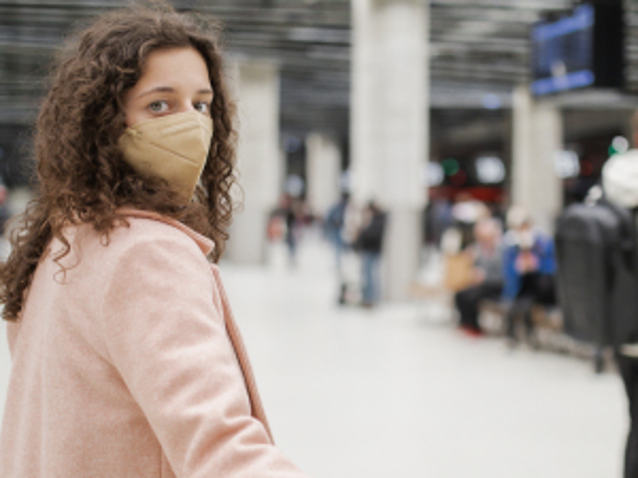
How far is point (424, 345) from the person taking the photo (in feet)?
39.6

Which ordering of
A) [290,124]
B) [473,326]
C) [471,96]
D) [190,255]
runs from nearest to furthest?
[190,255] → [473,326] → [471,96] → [290,124]

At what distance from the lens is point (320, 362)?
413 inches

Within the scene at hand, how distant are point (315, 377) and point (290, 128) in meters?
47.1

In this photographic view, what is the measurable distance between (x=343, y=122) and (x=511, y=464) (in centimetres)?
4522

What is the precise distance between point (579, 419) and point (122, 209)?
637 centimetres

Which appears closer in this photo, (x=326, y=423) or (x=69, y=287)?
(x=69, y=287)

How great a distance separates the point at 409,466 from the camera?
594 cm

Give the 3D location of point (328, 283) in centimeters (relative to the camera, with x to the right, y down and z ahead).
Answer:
(23, 104, 2344)

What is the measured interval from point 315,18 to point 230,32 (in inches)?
120

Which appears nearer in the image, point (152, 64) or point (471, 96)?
point (152, 64)

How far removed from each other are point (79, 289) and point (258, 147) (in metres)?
28.1

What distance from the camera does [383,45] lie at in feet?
59.7

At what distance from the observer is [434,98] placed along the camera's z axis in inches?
1583

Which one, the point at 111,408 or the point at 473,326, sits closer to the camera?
the point at 111,408

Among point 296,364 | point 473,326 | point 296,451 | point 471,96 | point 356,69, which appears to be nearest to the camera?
point 296,451

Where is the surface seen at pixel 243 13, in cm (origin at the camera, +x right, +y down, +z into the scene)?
(-165, -499, 2281)

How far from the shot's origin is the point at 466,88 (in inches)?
1424

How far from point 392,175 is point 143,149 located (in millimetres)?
16869

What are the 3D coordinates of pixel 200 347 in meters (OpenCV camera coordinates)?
(-0.15, 0.14, 1.33)

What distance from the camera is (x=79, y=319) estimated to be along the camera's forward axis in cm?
144

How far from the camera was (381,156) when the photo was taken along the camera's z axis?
1836 cm

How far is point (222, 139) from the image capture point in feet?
5.99
